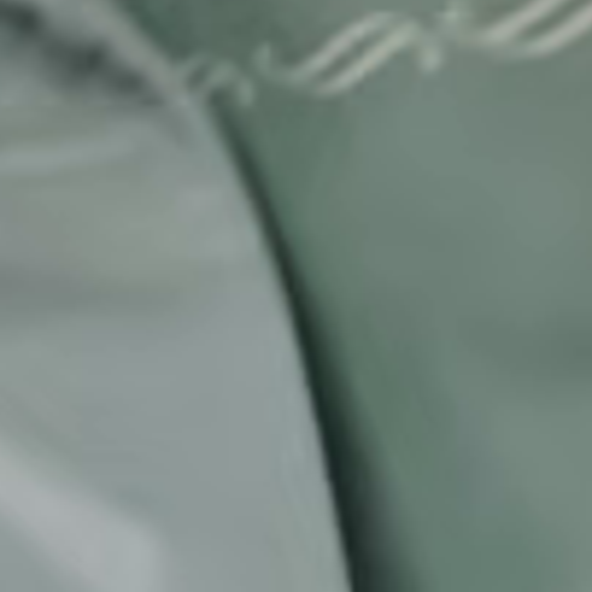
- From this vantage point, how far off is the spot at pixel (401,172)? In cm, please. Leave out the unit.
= 19.8
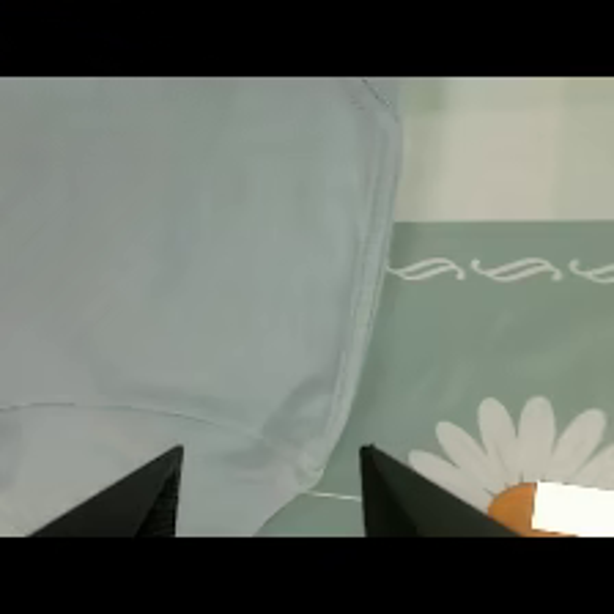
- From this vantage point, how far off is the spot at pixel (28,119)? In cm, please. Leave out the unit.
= 28.7
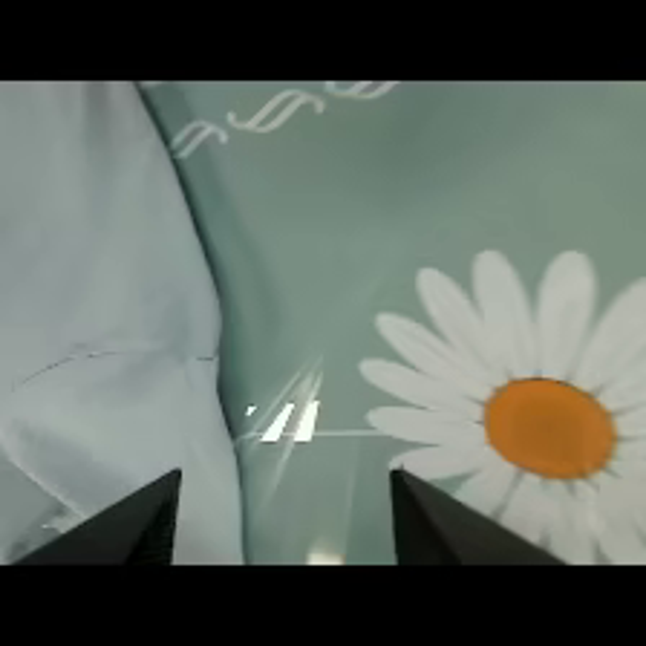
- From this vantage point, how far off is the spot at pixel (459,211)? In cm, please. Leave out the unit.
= 19.5
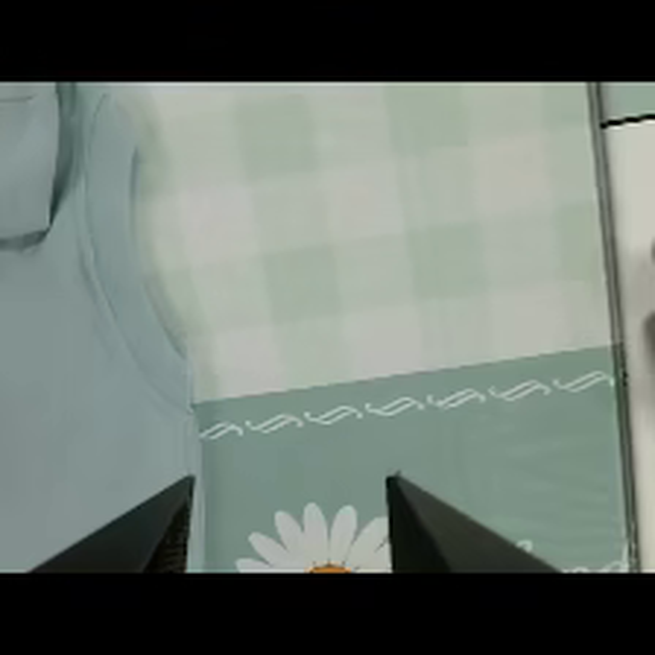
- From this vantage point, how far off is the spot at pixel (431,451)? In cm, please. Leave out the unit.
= 40.6
